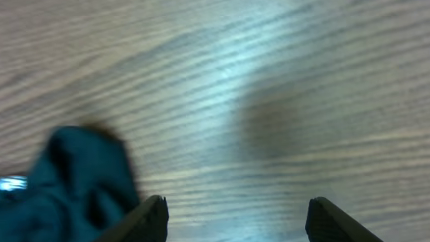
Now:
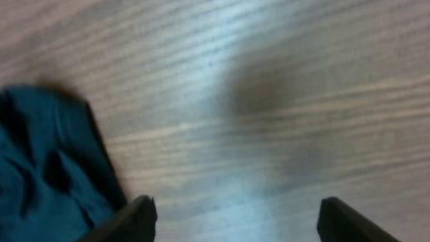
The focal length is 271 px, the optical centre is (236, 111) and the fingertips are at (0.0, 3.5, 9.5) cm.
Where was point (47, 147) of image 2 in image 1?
[88, 184]
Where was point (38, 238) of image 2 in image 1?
out of view
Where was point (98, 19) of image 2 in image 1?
[133, 70]
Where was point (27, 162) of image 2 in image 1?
[67, 198]
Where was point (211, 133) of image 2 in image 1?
[231, 176]
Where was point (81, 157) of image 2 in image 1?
[116, 194]
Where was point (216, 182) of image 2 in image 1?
[233, 223]
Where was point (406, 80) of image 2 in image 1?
[417, 130]
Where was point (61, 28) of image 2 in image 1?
[99, 77]
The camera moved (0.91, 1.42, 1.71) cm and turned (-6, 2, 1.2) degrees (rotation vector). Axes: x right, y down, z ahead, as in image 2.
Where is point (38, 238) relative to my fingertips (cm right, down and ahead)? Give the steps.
In image 1: out of view, so can't triangulate
Depth ~ 24.2 cm
Right of the camera ~ -17.9 cm
Down from the camera ~ 11.5 cm
Offset = (right, down, depth) - fingertips = (-17.9, 11.5, 24.2) - (0.0, 3.5, 9.5) = (-17.9, 8.0, 14.7) cm
Between the fingers? no
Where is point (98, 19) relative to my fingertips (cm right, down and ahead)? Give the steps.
In image 1: (133, 70)
Lens distortion: small
With the camera's turn undone = (133, 70) rotated by (6, -2, -1.2) degrees = (118, 42)
Shift in y = 42 - 19 = 23 px
Pixels from centre = 42 - 111 = -69 px
Depth = (focal length * move down - pixels from centre * move ahead) / shift = (271 * 1.42 - (-69) * 1.71) / 23 = (384.82 - (-117.99)) / 23 = 502.81 / 23 = 21.9 cm
Right of the camera = (x - centre x) * depth / focal length = (98 - 236) * 21.9 / 271 = -11.2 cm
Down from the camera = (y - centre y) * depth / focal length = (19 - 111) * 21.9 / 271 = -7.4 cm
Offset = (right, down, depth) - fingertips = (-11.2, -7.4, 21.9) - (0.0, 3.5, 9.5) = (-11.2, -10.9, 12.4) cm
Between the fingers? no
